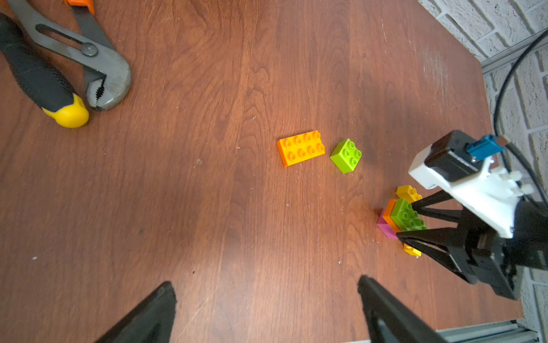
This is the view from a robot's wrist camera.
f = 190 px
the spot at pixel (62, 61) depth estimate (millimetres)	166
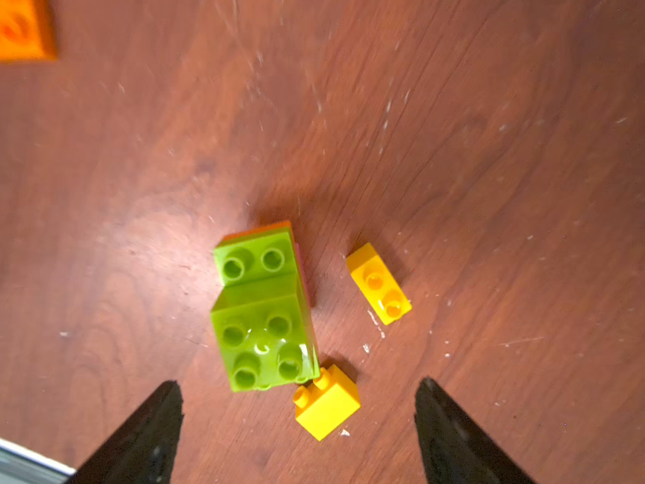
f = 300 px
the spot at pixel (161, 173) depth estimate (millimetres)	147
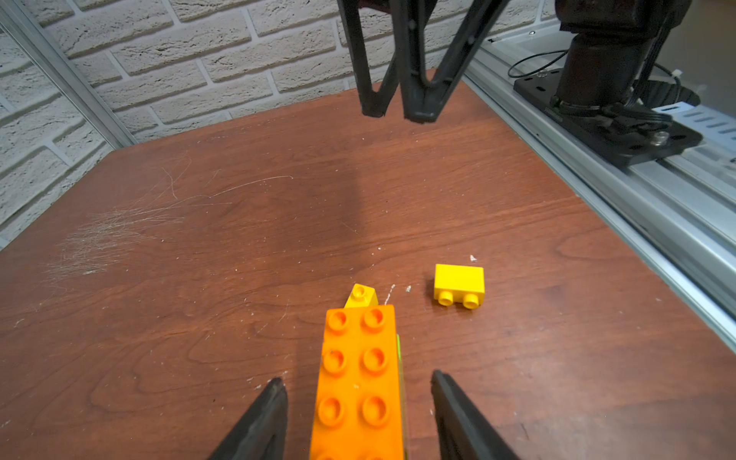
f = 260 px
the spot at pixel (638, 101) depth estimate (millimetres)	272
